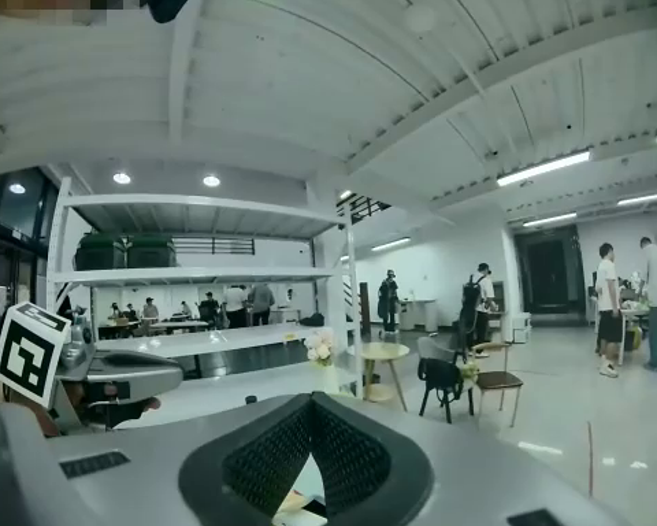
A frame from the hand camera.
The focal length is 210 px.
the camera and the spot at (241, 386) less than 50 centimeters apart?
No
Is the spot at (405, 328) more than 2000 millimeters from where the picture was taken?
Yes
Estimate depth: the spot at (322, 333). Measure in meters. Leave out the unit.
0.726
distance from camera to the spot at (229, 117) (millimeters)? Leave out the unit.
1616
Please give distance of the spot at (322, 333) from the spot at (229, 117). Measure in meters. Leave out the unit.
2.041
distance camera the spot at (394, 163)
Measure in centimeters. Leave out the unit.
263.8
